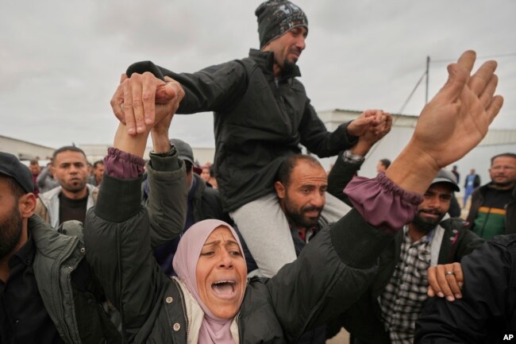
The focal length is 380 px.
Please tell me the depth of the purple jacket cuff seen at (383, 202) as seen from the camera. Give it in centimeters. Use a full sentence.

Measured from the camera, the purple jacket cuff seen at (383, 202) is 61.5 cm away.

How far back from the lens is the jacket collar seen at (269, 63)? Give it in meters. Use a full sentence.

The distance between the lens and the jacket collar seen at (269, 63) is 1.155 m.

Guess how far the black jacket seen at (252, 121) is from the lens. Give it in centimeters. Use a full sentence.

Relative to the camera, the black jacket seen at (252, 121) sits at a depth of 112.2 cm.

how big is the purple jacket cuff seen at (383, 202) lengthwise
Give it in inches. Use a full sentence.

In real life, the purple jacket cuff seen at (383, 202) is about 4.8 in long.

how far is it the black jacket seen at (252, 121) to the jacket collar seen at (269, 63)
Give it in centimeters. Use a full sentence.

The black jacket seen at (252, 121) and the jacket collar seen at (269, 63) are 19.1 cm apart.

